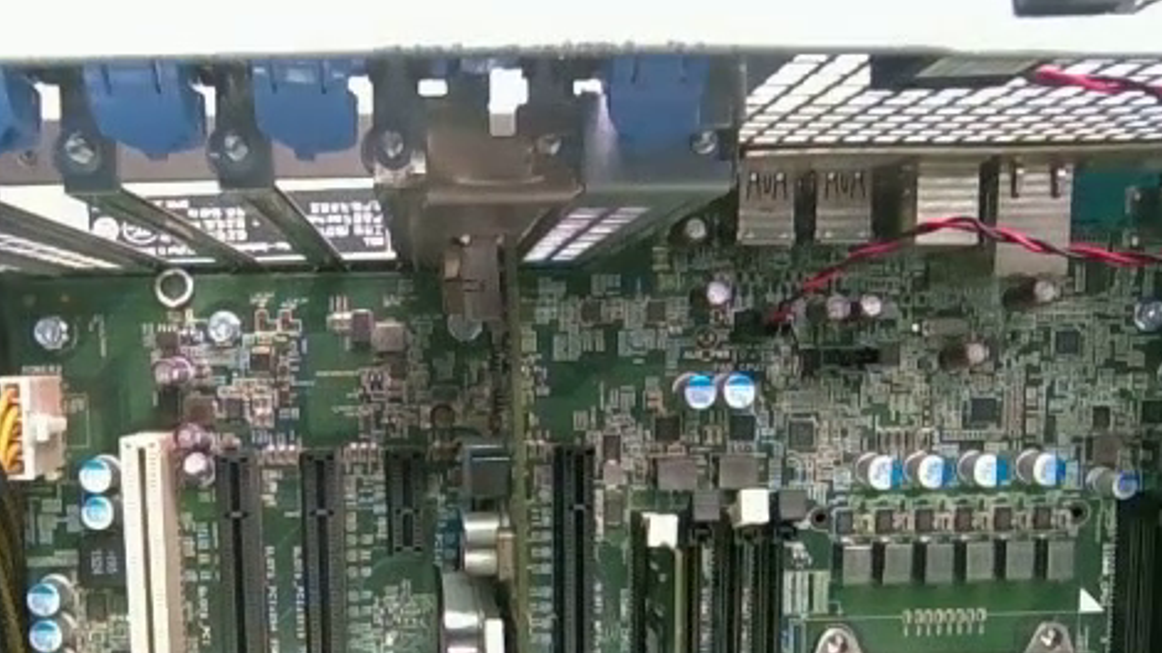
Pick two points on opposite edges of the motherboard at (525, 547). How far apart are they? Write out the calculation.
True size ≈ 28.1 cm
Endpoints: (30, 520), (1148, 582)
Size in the image = √((1148 - 30)² + (582 - 520)²) = 1120 px
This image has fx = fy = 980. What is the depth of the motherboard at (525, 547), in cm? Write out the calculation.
Distance = focal length · true size / size in the image = 980 · 28.1 / 1120 = 24.6 cm
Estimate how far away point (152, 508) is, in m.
0.226
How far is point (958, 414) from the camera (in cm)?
24.1
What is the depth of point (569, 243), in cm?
18.7
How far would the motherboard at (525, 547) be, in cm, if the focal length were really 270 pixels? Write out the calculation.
Distance = focal length · true size / size in the image = 270 · 28.1 / 1120 = 6.8 cm
